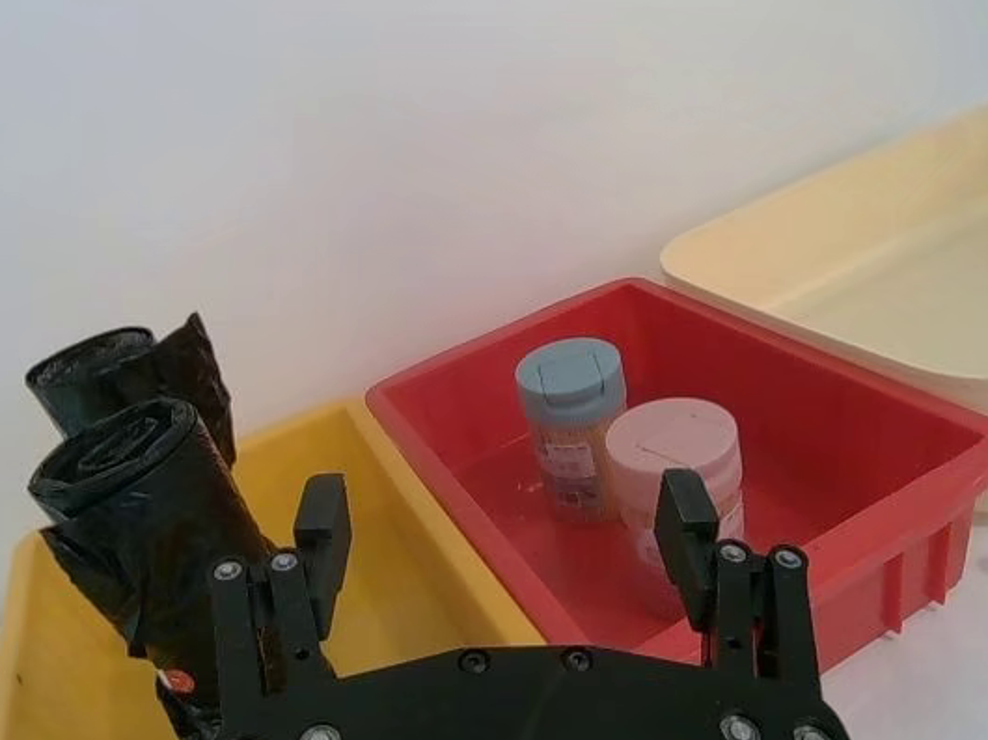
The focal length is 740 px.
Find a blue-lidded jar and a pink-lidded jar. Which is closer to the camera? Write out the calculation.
Blue-lidded jar: at (573, 388), depth ≈ 32.3 cm
Pink-lidded jar: at (664, 435), depth ≈ 27.7 cm
Compare the depths: 27.7 < 32.3
Closer to the camera: pink-lidded jar
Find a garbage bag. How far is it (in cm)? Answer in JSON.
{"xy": [116, 370], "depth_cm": 24.9}
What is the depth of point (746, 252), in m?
0.486
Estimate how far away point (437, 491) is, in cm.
30.4
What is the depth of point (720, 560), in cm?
14.8
